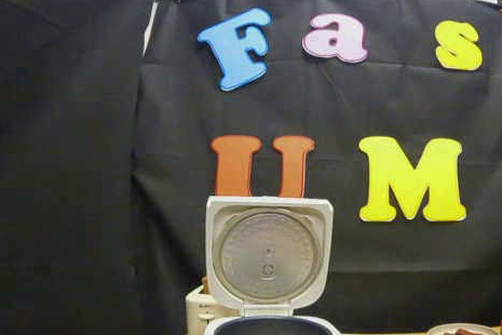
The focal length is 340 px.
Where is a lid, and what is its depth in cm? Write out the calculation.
Pixel: (266, 230)
Edges: (206, 255), (328, 255)
Size in pixels = 328 − 206 = 122 px
Actual size ≈ 22.6 cm
Depth = focal length × actual size / size in pixels = 340 × 22.6 / 122 = 63.0 cm
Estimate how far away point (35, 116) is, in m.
0.671
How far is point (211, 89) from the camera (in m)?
1.080
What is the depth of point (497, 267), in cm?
98.0
